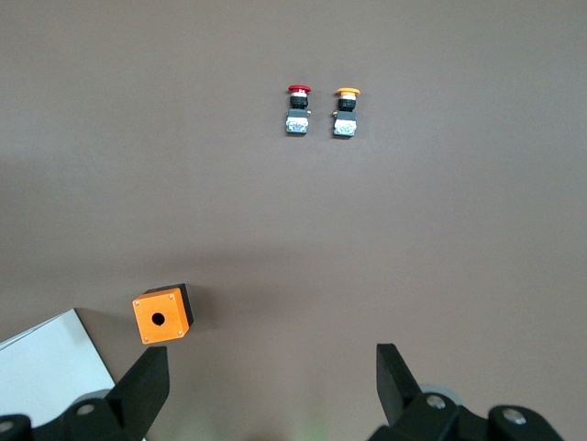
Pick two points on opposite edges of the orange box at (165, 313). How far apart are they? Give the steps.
Physical size ≈ 8.7 cm
Opposite edges: (137, 320), (190, 308)
Size in pixels = sqrt((190 - 137)^2 + (320 - 308)^2) = 54 px
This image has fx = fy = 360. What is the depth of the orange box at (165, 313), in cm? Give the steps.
Depth = focal length * physical size / size in pixels = 360 * 8.7 / 54 = 58.0 cm
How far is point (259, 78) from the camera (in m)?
0.609
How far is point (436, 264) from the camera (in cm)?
64.9
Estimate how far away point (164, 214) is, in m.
0.634
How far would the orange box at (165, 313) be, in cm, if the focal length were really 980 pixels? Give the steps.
Depth = focal length * physical size / size in pixels = 980 * 8.7 / 54 = 157.9 cm
